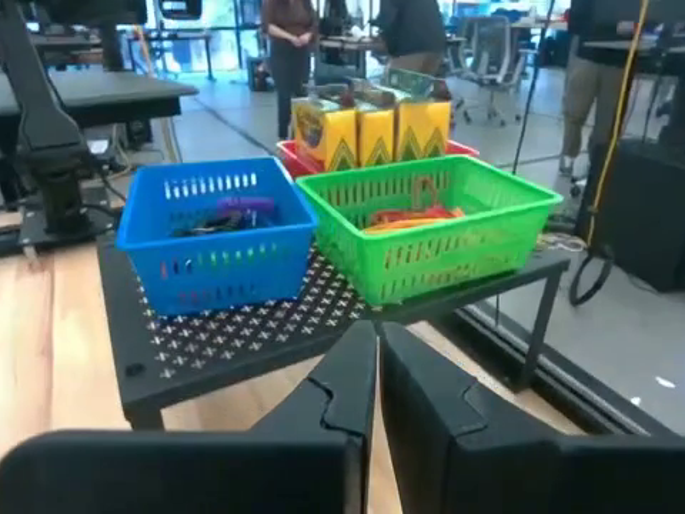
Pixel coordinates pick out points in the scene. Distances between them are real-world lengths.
Prompt: How far is it from the point at (110,143) over to the point at (328,271)? Write numbers in words.
Response: one hundred fifty-two inches

Prompt: Roughly how far is the point at (163,199) from the point at (681,133) in the actual scene? Write numbers in words.
Response: one hundred eleven inches

Prompt: distance the point at (179,344) and the point at (33,233)
Write numbers in words.
Response: twenty-one inches

